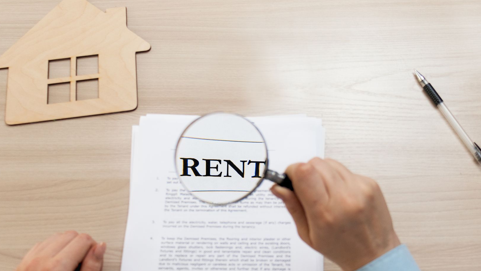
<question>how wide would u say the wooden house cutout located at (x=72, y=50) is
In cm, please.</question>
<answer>Looks like 17.4 cm.</answer>
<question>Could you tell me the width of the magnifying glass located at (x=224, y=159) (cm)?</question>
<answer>Close to 9.0 cm.</answer>
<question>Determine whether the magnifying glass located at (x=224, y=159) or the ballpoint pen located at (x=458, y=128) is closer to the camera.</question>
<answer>The magnifying glass is closer to the camera.</answer>
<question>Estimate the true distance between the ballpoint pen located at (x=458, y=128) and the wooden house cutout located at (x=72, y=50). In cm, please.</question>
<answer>Just about 46.4 cm.</answer>
